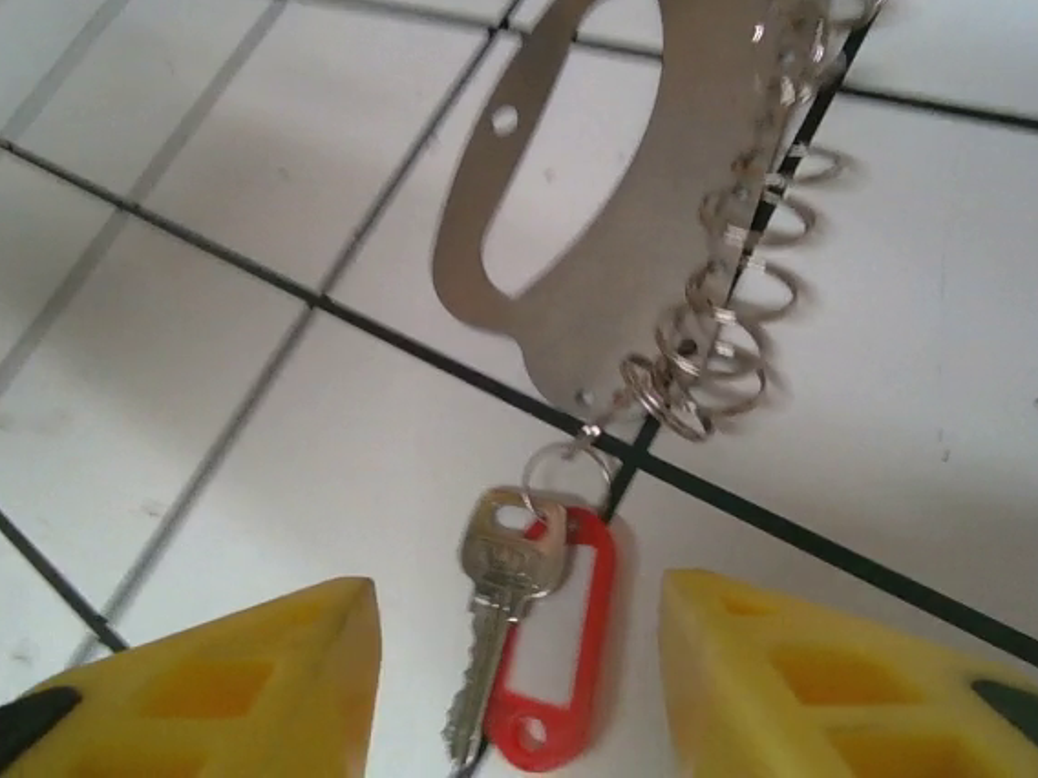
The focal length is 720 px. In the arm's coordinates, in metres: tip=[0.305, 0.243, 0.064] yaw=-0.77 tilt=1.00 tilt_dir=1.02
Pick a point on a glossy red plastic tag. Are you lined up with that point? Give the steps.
Glossy red plastic tag: at (598, 623)
Where the gripper would land, going straight down: (612, 652)
Offset right in the image ~ -0.001 m
Offset up in the image ~ 0.006 m
Image right, in the arm's axes = (cos(yaw), sin(yaw)) = (cos(-0.77), sin(-0.77)) = (0.718, -0.696)
Image up, in the arm's axes = (-sin(yaw), cos(yaw)) = (0.696, 0.718)
Move = offset right * image right + offset up * image up = -0.001 * (0.718, -0.696) + 0.006 * (0.696, 0.718) = (0.003, 0.005) m
Goal = tip + move = (0.305, 0.243) + (0.003, 0.005) = (0.308, 0.248) m
Length of the move = sqrt(0.003**2 + 0.005**2) = 0.006 m
Lined up (within 0.02 m)? 0.006 < 0.02, so yes
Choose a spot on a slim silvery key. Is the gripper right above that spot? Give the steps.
Slim silvery key: at (499, 605)
Where the gripper would land, going straight down: (612, 652)
Offset right in the image ~ -0.022 m
Offset up in the image ~ 0.010 m
Image right, in the arm's axes = (cos(yaw), sin(yaw)) = (cos(-0.77), sin(-0.77)) = (0.718, -0.696)
Image up, in the arm's axes = (-sin(yaw), cos(yaw)) = (0.696, 0.718)
Move = offset right * image right + offset up * image up = -0.022 * (0.718, -0.696) + 0.010 * (0.696, 0.718) = (-0.009, 0.022) m
Goal = tip + move = (0.305, 0.243) + (-0.009, 0.022) = (0.296, 0.265) m
Length of the move = sqrt((-0.009)**2 + 0.022**2) = 0.024 m
Lined up (within 0.02 m)? 0.024 >= 0.02, so no
